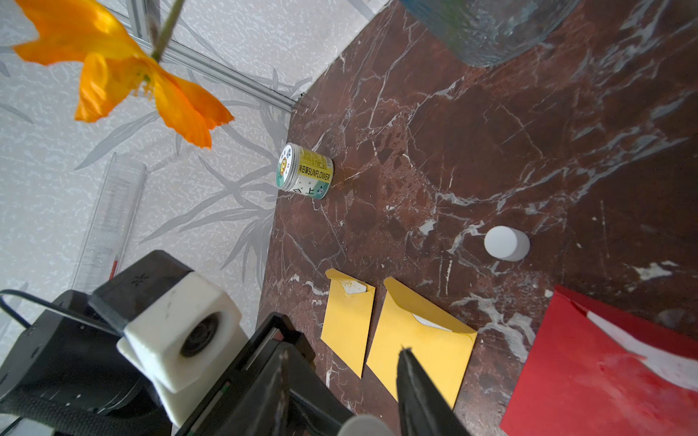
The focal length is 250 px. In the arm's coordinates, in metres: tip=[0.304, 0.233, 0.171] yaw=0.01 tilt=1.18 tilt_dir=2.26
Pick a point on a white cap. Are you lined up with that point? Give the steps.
White cap: pixel (506, 243)
Where the gripper would land, going straight down: (529, 340)
Offset right in the picture ~ 0.008 m, ignoring height (the point only appears left of the landing spot because of the viewpoint)
Offset up in the picture ~ 0.063 m
Picture right, in the arm's axes = (cos(yaw), sin(yaw)) = (cos(0.01), sin(0.01)) = (1.000, 0.010)
Picture up, in the arm's axes = (-sin(yaw), cos(yaw)) = (-0.010, 1.000)
Move = offset right * picture right + offset up * picture up = 0.008 * (1.000, 0.010) + 0.063 * (-0.010, 1.000) = (0.007, 0.063) m
Target = tip + move = (0.304, 0.233) + (0.007, 0.063) = (0.311, 0.296) m
Length of the move = sqrt(0.007**2 + 0.063**2) = 0.063 m
Lined up (within 0.02 m)? 0.063 >= 0.02, so no
